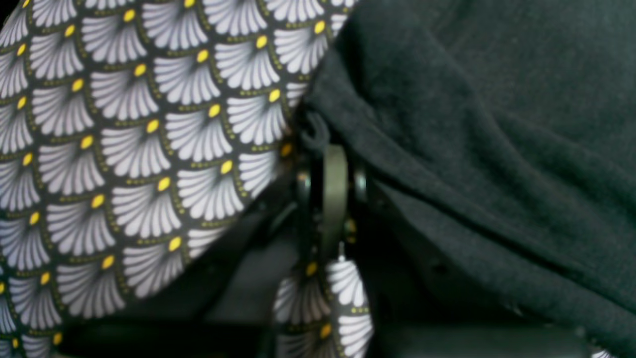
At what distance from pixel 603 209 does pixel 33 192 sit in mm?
250

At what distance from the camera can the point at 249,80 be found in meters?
0.126

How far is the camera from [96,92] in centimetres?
12.2

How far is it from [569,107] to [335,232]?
12.5 cm

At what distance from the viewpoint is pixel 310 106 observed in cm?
11.9

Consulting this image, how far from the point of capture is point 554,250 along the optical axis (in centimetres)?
11.2

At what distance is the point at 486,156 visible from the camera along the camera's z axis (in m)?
0.115

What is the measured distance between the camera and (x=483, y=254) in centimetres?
11.1

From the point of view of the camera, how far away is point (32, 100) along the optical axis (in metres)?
0.120

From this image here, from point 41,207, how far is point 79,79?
0.060 m

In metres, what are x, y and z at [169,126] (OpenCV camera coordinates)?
(-0.070, -0.025, 0.122)

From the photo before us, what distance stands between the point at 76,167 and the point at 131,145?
26mm

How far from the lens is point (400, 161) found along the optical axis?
115 mm

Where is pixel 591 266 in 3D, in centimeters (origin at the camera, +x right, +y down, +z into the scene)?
(11.3, 3.6, 11.1)

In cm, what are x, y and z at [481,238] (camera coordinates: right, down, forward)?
(6.7, 2.4, 11.3)

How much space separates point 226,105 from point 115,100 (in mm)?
50

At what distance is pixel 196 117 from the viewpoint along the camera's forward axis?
12.3 centimetres

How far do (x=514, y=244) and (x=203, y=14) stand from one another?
174mm
